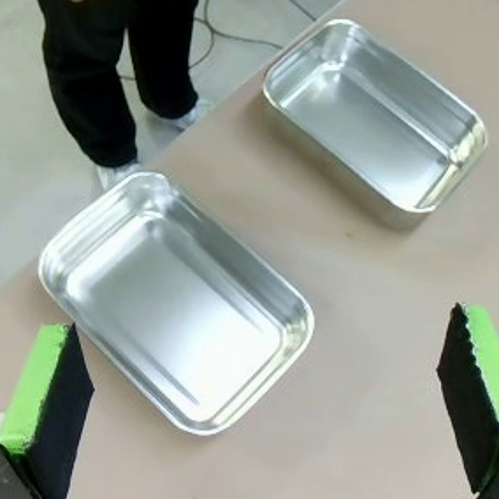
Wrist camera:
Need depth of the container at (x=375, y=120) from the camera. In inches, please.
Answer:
The container at (x=375, y=120) sits about 23.2 in away.
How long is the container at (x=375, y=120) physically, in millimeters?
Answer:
Probably 190 mm.
